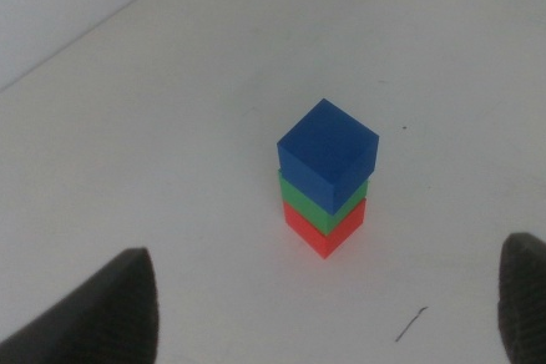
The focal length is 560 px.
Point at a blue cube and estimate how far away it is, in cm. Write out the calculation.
Position in the image: (329, 145)
Edge pixels: (294, 127), (363, 183)
Span in the image = sqrt((363 - 294)^2 + (183 - 127)^2) = 89 px
Real span ≈ 6.2 cm
Distance = focal length * real span / span in the image = 560 * 6.2 / 89 = 39.0 cm
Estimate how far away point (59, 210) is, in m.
0.528
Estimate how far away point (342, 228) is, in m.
0.450
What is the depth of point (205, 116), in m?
0.581
